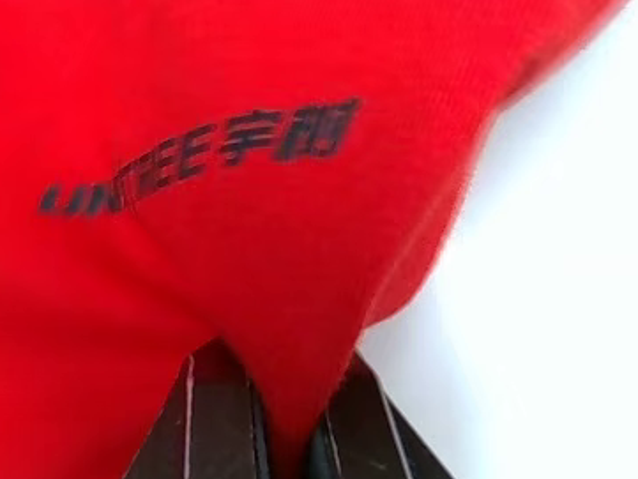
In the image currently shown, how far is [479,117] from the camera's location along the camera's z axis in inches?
3.07

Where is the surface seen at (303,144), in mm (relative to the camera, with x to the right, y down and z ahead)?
(-2, -10, 74)

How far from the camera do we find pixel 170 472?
0.06 m

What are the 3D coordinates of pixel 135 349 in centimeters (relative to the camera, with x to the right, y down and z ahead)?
(-2.7, 1.6, 9.8)

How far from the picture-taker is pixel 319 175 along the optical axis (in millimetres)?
72

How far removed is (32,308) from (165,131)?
35mm

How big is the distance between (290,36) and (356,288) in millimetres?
30

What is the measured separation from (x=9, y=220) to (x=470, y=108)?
0.07 m

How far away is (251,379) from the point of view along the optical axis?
0.226 feet

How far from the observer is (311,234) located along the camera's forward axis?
7.2cm

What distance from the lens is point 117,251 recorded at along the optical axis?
0.317ft

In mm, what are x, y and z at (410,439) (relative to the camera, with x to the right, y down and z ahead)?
(9, 19, 68)

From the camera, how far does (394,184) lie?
7.1 centimetres

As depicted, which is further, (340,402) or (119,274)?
(119,274)

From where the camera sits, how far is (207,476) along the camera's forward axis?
2.44 inches

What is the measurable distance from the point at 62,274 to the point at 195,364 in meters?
0.04

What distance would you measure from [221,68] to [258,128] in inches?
0.44

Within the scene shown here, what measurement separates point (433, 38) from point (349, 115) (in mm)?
13

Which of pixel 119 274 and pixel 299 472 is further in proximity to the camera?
pixel 119 274

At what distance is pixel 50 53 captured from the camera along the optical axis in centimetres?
10.9

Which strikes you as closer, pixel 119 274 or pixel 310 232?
pixel 310 232
